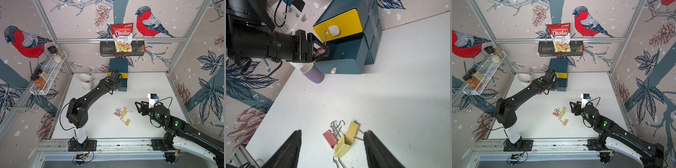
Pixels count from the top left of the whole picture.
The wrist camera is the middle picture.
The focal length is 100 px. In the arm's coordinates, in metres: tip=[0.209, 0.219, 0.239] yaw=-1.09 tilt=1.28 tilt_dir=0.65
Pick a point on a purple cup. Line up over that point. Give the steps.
Purple cup: pixel (313, 74)
Where the gripper would land: (377, 164)
Error right in the picture ≈ -0.188 m
Error up in the picture ≈ 0.319 m
Picture right, in the arm's axes = (cos(yaw), sin(yaw)) = (cos(-1.09), sin(-1.09)) = (0.462, -0.887)
Picture up, in the arm's axes = (-sin(yaw), cos(yaw)) = (0.887, 0.462)
Move = error right × picture right + error up × picture up = -0.188 × (0.462, -0.887) + 0.319 × (0.887, 0.462) = (0.196, 0.314) m
New position = tip + move = (0.209, 0.219) + (0.196, 0.314) = (0.405, 0.533) m
Length of the move = √(0.196² + 0.314²) = 0.370 m
Lined up before moving (within 0.02 m)? 0.370 ≥ 0.02, so no
